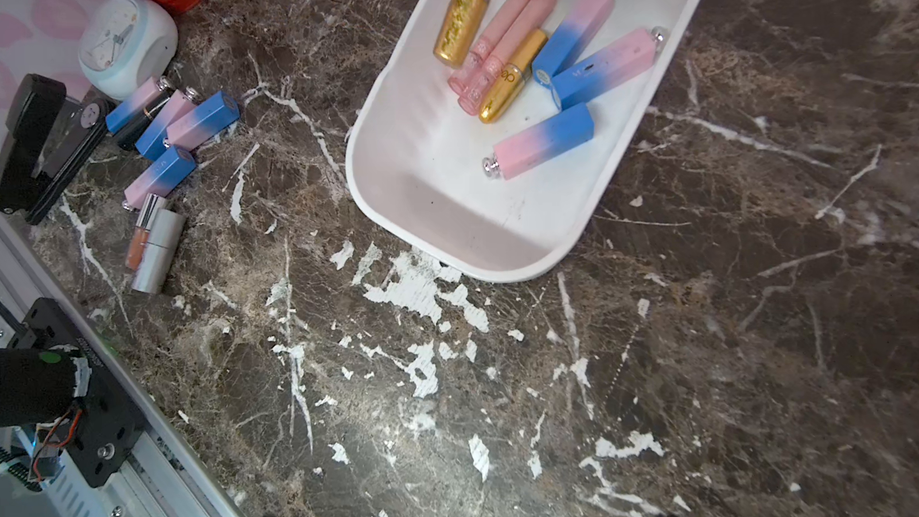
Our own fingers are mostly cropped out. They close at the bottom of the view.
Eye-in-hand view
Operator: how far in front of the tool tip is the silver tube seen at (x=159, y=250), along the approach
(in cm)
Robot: 26.6 centimeters
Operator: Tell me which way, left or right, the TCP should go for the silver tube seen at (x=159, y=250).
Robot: left
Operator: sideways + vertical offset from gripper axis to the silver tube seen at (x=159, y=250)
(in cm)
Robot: 28.5 centimeters left, 4.7 centimeters down
